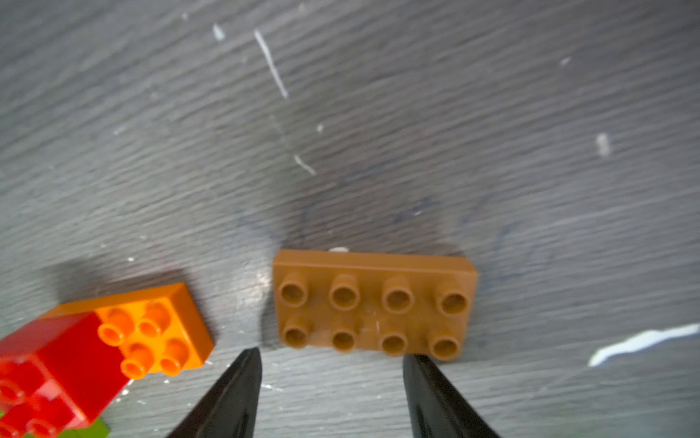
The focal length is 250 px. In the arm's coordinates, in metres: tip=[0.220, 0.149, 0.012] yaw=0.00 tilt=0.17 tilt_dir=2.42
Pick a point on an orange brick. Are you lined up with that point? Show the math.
Orange brick: at (151, 320)
Where the gripper would land: (342, 355)
Gap right in the image ≈ -0.066 m
Gap up in the image ≈ 0.018 m
Image right, in the arm's axes = (cos(yaw), sin(yaw)) = (cos(0.00), sin(0.00)) = (1.000, 0.000)
Image up, in the arm's axes = (-sin(yaw), cos(yaw)) = (0.000, 1.000)
Move = gap right × image right + gap up × image up = -0.066 × (1.000, 0.000) + 0.018 × (0.000, 1.000) = (-0.066, 0.018) m
Goal = tip + move = (0.220, 0.149) + (-0.066, 0.018) = (0.154, 0.167) m
Distance to move = √((-0.066)² + 0.018²) = 0.068 m
Lined up (within 0.02 m)? 0.068 ≥ 0.02, so no
